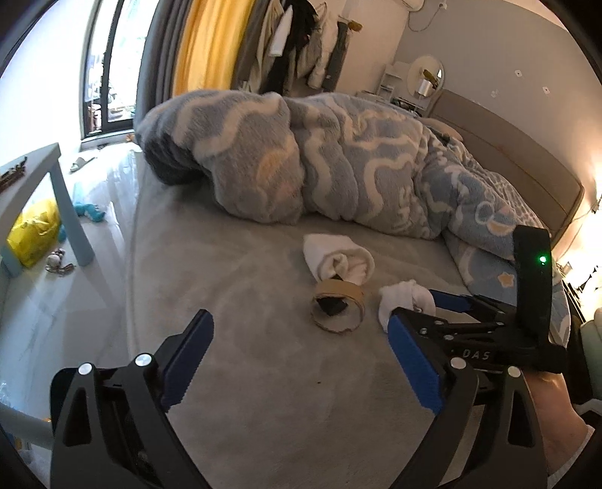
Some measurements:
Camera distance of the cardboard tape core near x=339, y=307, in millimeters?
202 mm
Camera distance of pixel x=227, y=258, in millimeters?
226 mm
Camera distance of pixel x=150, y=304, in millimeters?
172 mm
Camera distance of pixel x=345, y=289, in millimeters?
177 mm
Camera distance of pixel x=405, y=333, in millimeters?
94 mm
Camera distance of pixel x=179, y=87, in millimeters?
1190 mm
